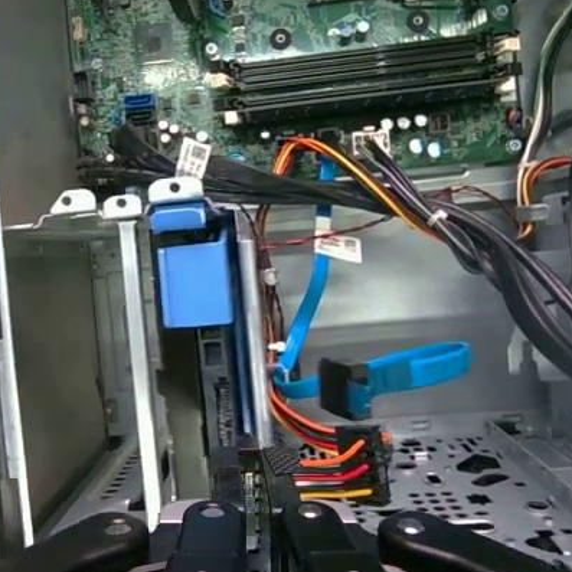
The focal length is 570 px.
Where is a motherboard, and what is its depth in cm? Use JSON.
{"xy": [238, 28], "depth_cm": 32.2}
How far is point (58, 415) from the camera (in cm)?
25.5
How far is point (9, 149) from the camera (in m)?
0.223
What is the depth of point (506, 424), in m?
0.318
